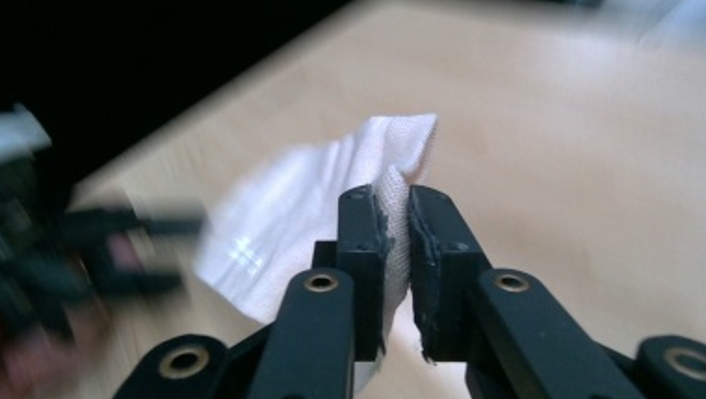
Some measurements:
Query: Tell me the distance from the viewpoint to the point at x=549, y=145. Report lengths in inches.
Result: Estimated at 12.9 inches.
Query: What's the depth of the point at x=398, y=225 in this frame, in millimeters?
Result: Depth: 95 millimeters.
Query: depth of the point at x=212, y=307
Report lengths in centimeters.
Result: I'd estimate 29.7 centimeters.
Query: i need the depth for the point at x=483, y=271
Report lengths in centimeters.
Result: The point at x=483, y=271 sits about 7.4 centimeters away.
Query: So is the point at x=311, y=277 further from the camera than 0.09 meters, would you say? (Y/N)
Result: N
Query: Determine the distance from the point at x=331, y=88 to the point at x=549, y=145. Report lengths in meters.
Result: Roughly 0.259 meters in a straight line.
